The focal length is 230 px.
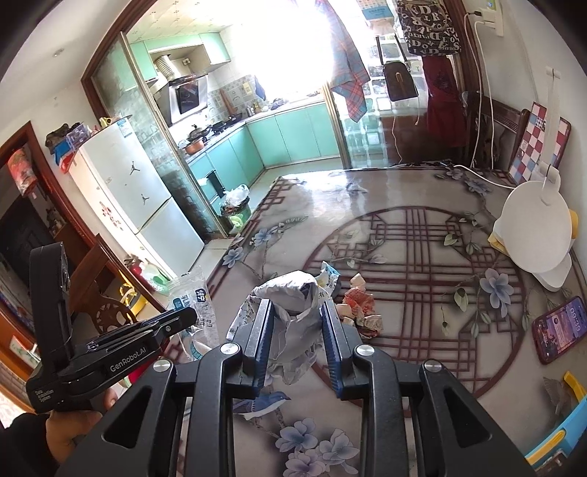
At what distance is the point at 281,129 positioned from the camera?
8.216 ft

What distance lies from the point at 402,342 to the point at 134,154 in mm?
1929

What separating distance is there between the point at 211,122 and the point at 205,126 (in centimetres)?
62.5

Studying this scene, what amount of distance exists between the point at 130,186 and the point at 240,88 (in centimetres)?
233.5

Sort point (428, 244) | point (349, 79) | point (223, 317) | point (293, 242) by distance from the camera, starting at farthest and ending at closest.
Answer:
1. point (349, 79)
2. point (293, 242)
3. point (223, 317)
4. point (428, 244)

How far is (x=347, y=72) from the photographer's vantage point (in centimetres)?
74.1

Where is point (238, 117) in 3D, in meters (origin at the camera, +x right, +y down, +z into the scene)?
(-0.791, -1.858, 2.745)

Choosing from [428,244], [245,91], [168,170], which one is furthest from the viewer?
[245,91]

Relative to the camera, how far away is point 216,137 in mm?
2181

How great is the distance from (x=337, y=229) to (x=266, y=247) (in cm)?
17.0

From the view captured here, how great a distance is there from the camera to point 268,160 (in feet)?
9.514

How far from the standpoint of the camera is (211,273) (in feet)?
1.730

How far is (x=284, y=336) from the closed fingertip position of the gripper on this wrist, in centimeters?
1.8

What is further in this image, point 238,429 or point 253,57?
point 253,57

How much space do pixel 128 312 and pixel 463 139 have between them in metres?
1.609

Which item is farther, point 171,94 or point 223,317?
point 171,94

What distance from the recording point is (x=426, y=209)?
0.447m

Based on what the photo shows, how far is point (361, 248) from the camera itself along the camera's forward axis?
0.434m

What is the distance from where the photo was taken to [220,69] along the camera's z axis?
7.986ft

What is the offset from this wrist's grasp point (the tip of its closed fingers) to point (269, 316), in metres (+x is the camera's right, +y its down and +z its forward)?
(-0.013, -0.005, -0.027)

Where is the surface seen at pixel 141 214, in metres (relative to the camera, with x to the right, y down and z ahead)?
(-1.172, -0.263, 1.437)

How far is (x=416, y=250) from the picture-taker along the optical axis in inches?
15.04

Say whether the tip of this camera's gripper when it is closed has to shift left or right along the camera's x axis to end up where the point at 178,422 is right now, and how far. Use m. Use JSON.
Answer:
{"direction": "left", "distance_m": 0.040}

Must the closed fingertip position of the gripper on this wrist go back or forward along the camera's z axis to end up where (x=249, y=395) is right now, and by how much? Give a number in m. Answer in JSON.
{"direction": "back", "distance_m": 0.065}

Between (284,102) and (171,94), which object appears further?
(284,102)

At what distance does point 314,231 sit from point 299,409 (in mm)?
373

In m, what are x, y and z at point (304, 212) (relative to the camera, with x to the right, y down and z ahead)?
(0.027, -0.095, 0.587)
